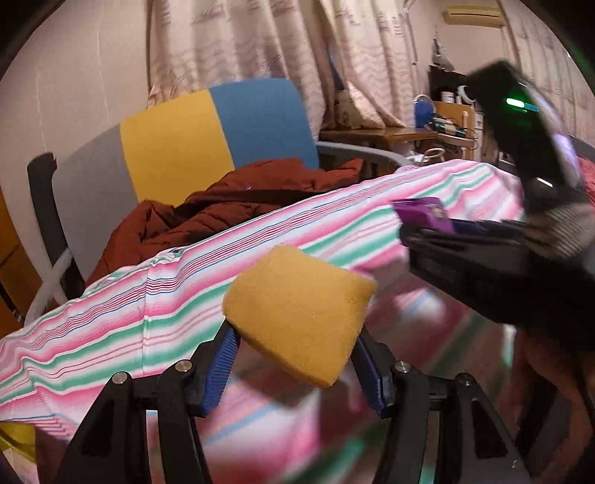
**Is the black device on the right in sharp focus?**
No, the black device on the right looks blurry.

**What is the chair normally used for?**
Sitting on

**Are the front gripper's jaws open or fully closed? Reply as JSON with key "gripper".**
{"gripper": "open"}

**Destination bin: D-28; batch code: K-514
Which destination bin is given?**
The destination bin is D-28.

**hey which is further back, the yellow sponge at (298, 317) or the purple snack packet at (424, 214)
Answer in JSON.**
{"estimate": "purple snack packet"}

